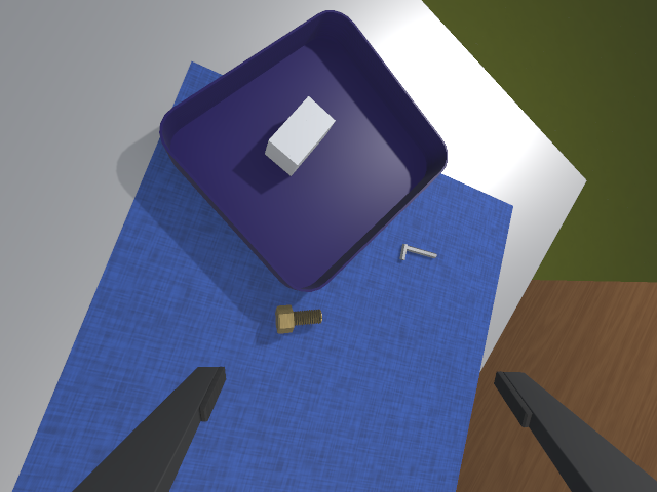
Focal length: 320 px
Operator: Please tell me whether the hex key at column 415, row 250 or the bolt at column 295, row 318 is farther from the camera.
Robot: The hex key.
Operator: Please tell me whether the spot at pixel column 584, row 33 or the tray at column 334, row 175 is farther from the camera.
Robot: The spot at pixel column 584, row 33.
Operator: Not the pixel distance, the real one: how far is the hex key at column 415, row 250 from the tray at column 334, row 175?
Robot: 13 centimetres.
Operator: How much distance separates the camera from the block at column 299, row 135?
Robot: 33 centimetres.
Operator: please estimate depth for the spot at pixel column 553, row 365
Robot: 64 centimetres.
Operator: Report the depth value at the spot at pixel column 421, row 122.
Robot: 38 centimetres.
